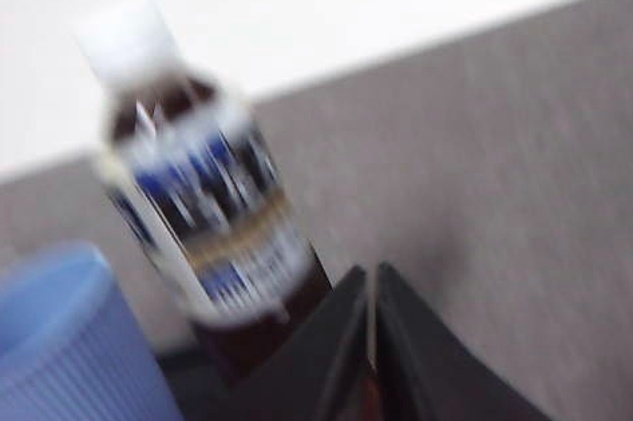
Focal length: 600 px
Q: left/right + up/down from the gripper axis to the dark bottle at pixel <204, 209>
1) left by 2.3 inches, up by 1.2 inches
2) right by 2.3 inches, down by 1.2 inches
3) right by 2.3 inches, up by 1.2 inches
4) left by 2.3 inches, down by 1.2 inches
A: 4)
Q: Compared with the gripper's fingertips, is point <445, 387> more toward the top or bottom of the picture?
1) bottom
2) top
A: 1)
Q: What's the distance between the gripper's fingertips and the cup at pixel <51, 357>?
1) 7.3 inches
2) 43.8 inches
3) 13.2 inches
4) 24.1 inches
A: 1)
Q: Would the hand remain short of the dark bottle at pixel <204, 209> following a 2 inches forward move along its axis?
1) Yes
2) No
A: 1)
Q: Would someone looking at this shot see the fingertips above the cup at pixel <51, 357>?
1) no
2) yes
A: 2)
